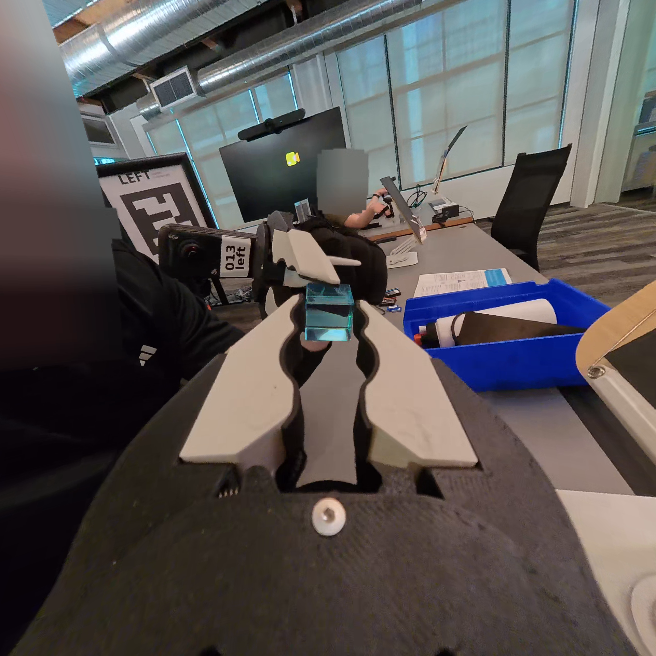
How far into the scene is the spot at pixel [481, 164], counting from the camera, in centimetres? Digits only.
427.3

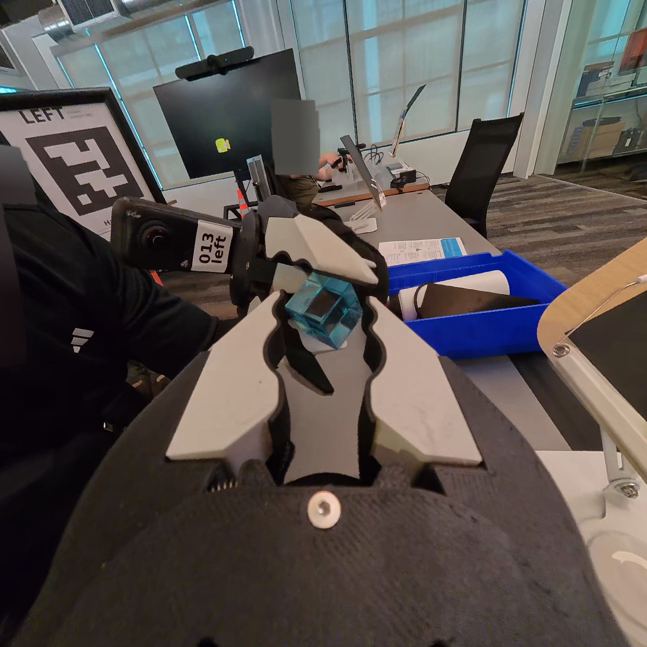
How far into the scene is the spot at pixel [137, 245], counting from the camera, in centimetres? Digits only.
17.9

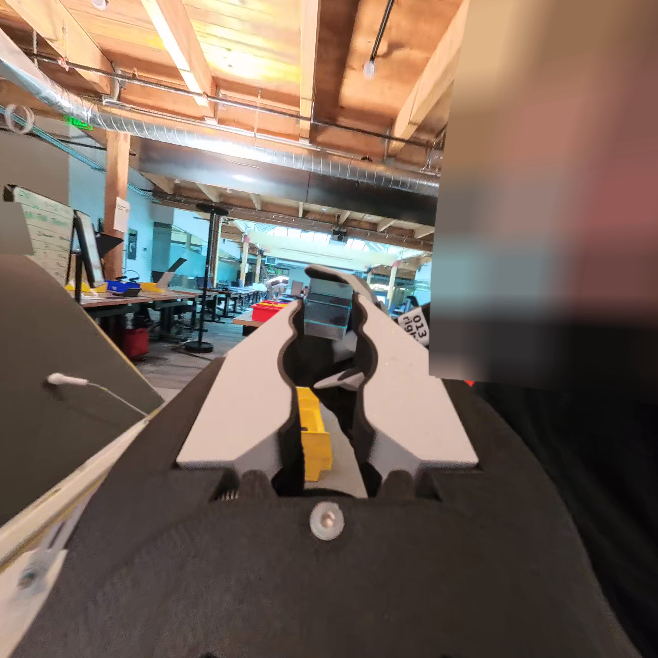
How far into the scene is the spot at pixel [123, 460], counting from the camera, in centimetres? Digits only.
6.3

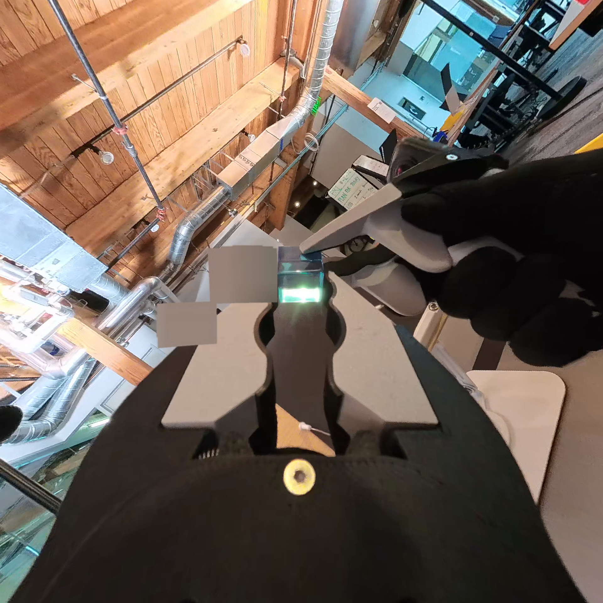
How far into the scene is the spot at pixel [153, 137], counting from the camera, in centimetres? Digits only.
287.5

